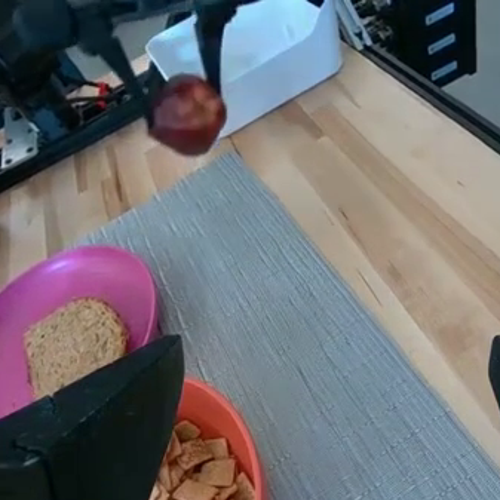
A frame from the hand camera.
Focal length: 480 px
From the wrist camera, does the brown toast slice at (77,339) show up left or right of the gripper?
left
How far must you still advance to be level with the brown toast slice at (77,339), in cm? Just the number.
23.8
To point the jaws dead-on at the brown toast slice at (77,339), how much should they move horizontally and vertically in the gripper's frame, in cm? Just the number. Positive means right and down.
(-18.2, 12.3)
